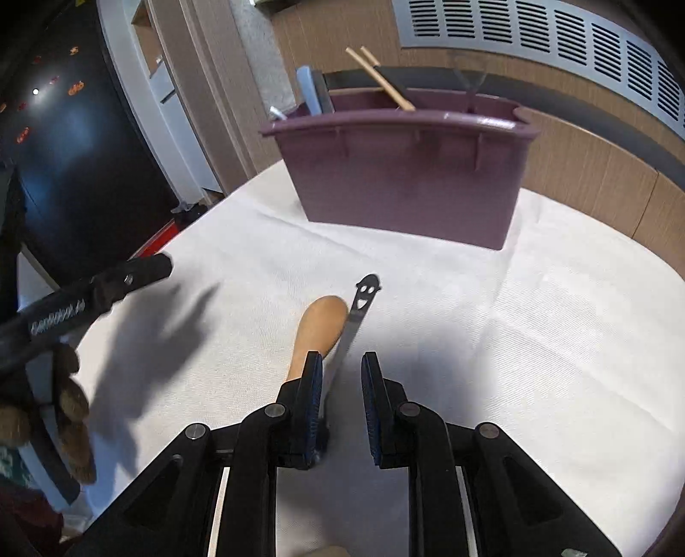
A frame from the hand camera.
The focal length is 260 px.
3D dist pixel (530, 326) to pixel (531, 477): 118mm
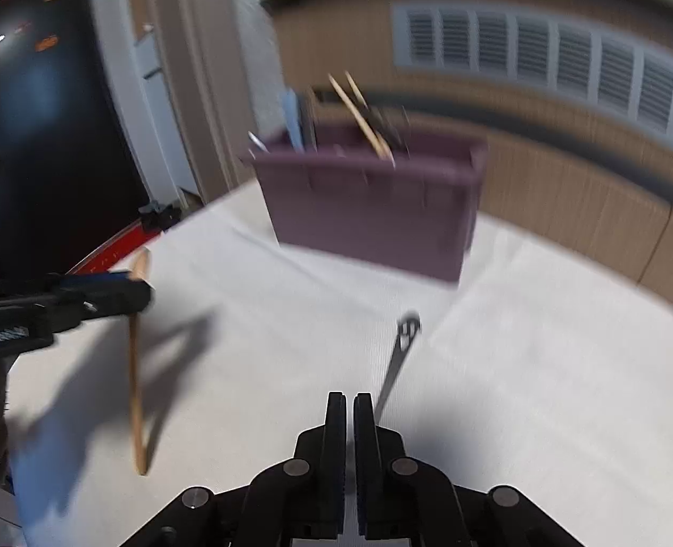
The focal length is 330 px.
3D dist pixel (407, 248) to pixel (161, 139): 1638mm
